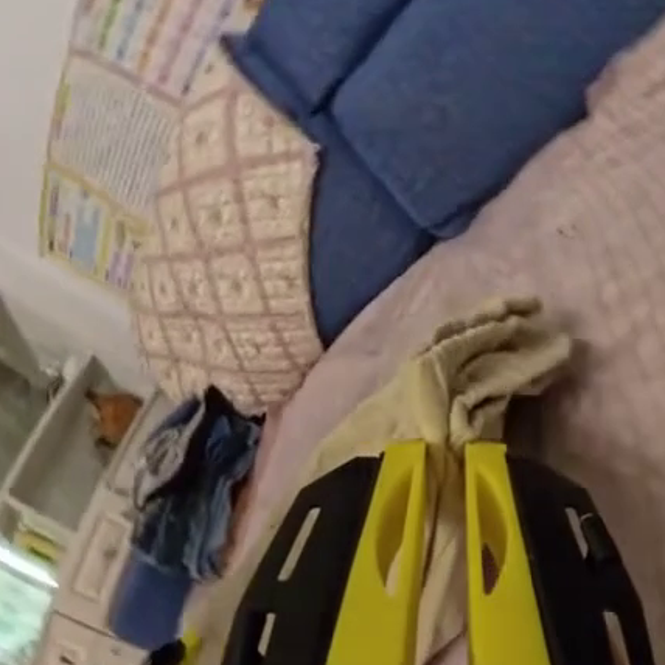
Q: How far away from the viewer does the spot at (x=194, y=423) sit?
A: Roughly 134.6 cm.
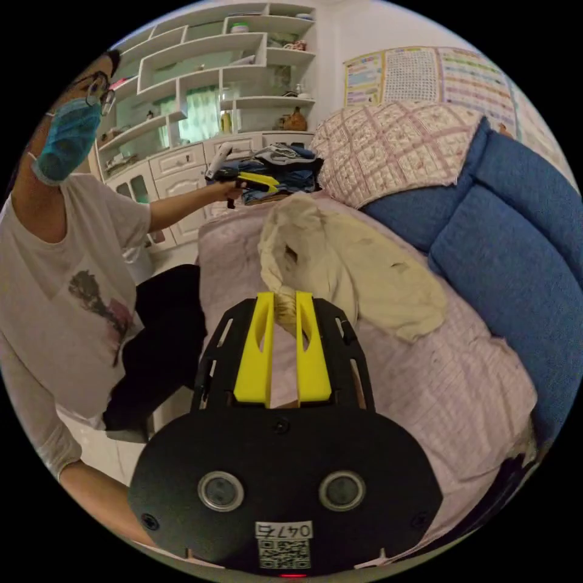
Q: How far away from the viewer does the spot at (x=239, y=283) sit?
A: Roughly 50.9 cm.
